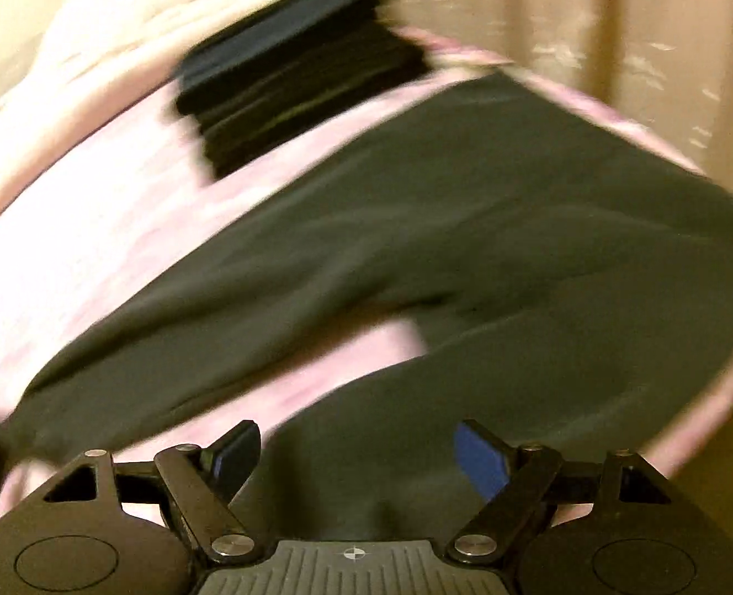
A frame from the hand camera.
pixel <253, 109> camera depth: 45.4 cm
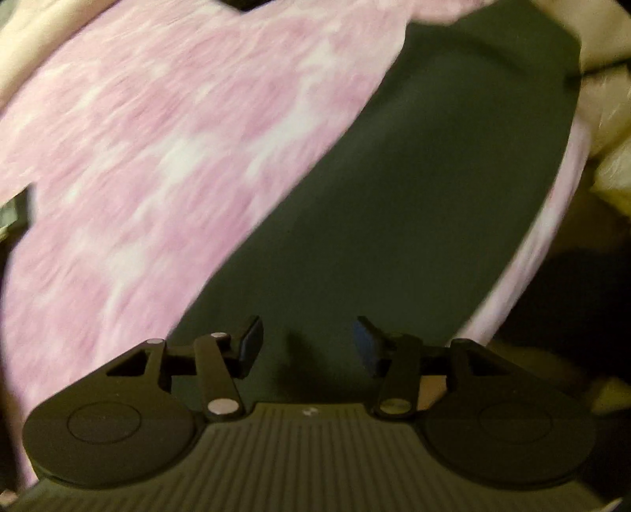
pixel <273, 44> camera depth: 30.1 cm
